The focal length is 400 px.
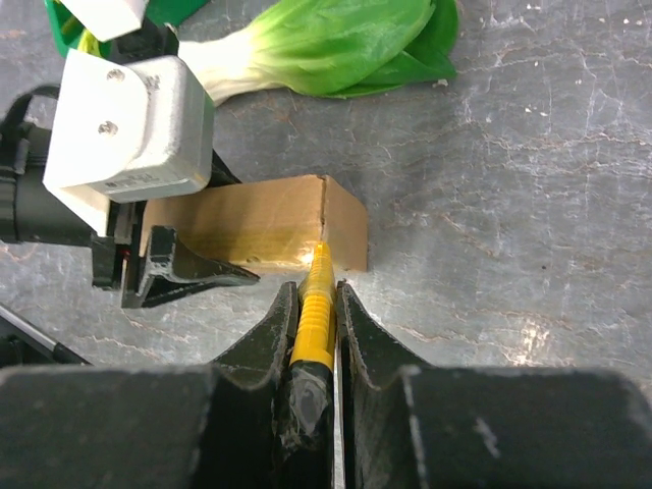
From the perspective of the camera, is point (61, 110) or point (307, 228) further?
point (307, 228)

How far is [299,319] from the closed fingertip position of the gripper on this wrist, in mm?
32

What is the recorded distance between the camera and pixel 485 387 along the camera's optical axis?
33 millimetres

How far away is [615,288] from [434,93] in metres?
0.182

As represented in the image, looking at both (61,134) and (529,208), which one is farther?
(529,208)

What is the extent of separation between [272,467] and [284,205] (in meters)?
0.181

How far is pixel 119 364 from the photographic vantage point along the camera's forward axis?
40.2 cm

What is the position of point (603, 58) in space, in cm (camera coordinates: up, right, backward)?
(12.3, 18.4, -26.0)

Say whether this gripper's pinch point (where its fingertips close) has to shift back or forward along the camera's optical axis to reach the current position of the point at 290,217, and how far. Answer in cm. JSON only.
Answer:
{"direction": "forward", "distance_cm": 8.5}

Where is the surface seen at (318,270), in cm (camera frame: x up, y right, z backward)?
(-0.9, -0.2, -14.7)

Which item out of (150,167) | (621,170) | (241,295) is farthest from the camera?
(241,295)

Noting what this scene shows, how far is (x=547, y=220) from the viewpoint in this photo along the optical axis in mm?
266

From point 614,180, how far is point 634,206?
0.020 meters

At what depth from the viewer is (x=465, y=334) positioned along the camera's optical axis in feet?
0.921

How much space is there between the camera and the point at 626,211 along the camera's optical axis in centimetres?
24.9

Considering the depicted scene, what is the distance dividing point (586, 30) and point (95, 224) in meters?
0.319

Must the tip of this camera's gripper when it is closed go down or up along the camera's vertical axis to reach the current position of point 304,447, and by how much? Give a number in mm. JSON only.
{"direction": "down", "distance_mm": 20}

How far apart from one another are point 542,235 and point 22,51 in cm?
62.5

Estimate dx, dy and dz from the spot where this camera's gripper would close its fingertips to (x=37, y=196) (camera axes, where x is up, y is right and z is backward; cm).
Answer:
(4.0, -12.7, -2.7)

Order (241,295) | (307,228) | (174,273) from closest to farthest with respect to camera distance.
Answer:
(174,273) < (307,228) < (241,295)

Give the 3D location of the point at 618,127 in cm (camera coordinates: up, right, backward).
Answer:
(7.6, 19.0, -25.4)

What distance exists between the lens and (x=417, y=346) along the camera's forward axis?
29.3cm

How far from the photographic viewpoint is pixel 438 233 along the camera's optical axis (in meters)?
0.292

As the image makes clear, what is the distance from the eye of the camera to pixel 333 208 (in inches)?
9.37

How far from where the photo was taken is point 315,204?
229 mm

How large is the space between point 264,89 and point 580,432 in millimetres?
345

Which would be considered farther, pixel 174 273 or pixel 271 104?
pixel 271 104
